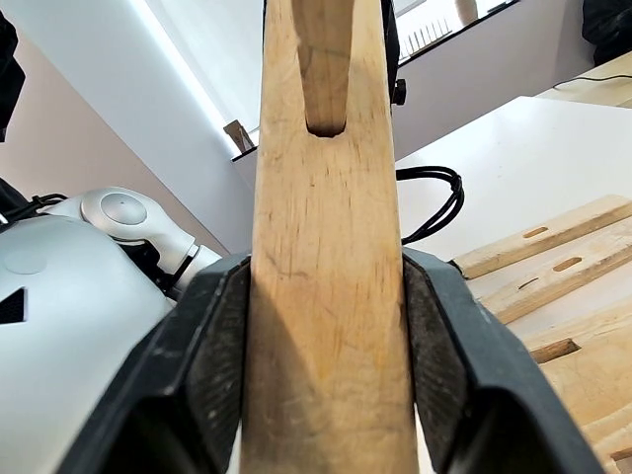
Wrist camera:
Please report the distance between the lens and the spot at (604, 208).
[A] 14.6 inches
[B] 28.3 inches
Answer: [A]
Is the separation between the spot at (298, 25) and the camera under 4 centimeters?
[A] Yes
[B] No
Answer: [B]
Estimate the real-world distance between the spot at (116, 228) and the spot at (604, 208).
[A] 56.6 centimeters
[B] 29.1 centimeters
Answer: [A]
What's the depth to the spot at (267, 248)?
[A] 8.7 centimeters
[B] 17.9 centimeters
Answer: [A]
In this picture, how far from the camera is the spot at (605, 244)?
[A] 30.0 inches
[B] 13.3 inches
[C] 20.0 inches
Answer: [B]
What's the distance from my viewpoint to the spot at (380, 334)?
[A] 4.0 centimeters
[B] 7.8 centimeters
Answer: [B]
